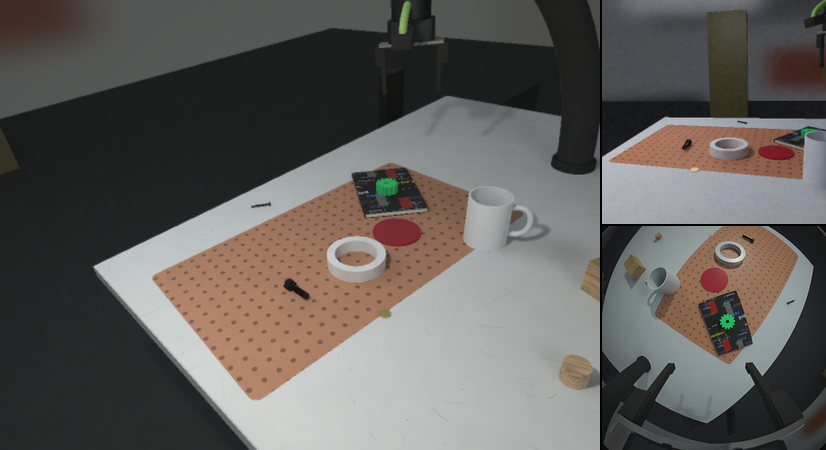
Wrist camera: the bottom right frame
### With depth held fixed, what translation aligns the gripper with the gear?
Right: 1.9 in, then up: 1.2 in.

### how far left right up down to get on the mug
Left: 7.2 in, then up: 7.8 in.

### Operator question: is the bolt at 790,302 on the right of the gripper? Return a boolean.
True

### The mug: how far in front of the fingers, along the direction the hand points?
7.5 in.

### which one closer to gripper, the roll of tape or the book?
The book.

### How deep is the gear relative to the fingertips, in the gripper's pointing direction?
7.3 in.

